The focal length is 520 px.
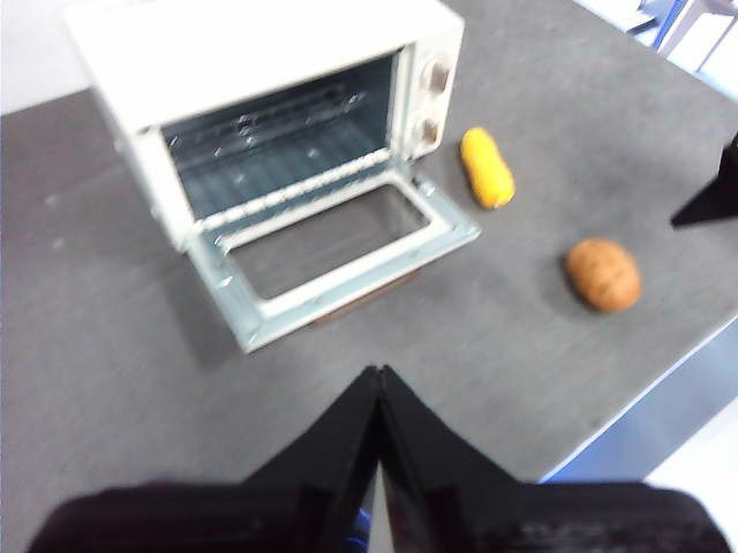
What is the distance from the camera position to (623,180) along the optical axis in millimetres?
725

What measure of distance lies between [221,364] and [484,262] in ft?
1.06

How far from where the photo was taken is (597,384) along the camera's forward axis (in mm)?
550

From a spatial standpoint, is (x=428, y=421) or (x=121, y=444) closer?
(x=428, y=421)

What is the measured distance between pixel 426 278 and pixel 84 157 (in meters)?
0.47

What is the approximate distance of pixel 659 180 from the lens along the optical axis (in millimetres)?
728

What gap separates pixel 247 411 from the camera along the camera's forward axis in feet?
1.68

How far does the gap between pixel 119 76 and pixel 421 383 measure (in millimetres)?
405

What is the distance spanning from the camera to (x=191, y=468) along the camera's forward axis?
0.48 meters

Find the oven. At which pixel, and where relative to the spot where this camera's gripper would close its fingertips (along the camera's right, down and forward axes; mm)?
(265, 70), offset (-103, -219, 358)

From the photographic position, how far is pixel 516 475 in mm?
492

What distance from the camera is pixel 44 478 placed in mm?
465

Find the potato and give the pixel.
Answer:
[603, 274]

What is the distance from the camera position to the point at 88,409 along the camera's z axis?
503 mm

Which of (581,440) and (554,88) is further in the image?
(554,88)

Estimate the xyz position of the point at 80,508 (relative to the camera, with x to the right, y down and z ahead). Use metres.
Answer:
(-0.031, 0.024, 0.055)

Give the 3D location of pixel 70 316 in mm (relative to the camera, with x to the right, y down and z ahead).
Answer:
(-325, 41, 558)

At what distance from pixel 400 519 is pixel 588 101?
2.803ft
